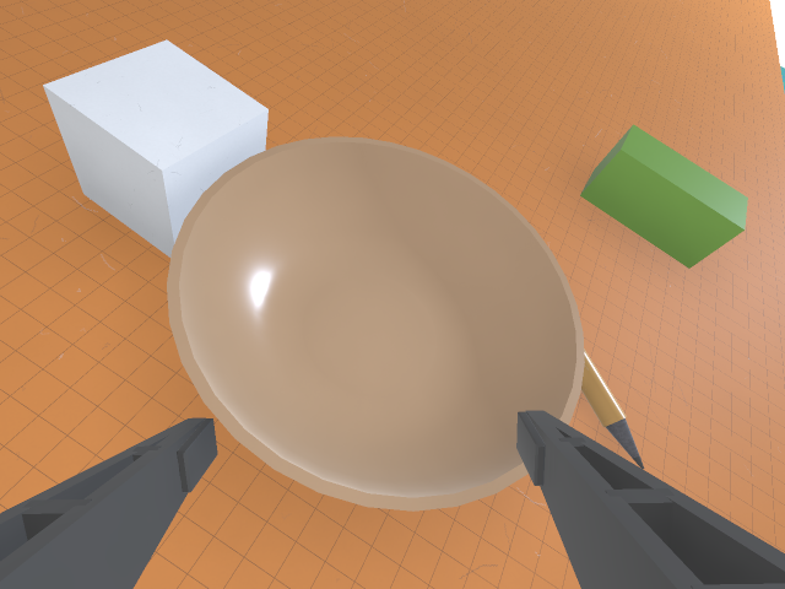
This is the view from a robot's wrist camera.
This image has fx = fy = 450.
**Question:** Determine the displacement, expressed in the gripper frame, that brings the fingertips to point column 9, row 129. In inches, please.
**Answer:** 5.7 in left, 3.4 in up, 3.2 in forward.

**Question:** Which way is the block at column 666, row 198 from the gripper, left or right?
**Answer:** Right.

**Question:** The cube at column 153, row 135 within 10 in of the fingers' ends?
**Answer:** Yep.

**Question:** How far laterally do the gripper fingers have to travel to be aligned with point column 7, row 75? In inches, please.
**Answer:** 6.2 in left.

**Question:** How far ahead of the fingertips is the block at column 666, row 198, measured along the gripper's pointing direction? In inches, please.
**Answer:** 5.7 in.

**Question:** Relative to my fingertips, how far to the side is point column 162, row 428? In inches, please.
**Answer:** 2.5 in left.

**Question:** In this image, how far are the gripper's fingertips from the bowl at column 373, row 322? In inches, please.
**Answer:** 2.5 in.

